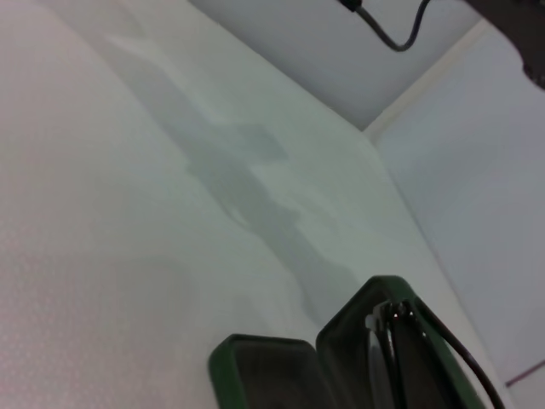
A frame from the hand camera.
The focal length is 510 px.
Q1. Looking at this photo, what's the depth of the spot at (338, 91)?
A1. Maybe 687 mm.

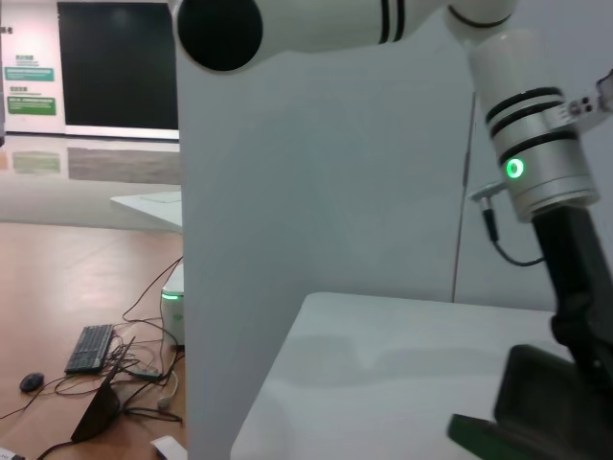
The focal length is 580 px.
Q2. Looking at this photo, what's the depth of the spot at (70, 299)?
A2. Maybe 2697 mm.

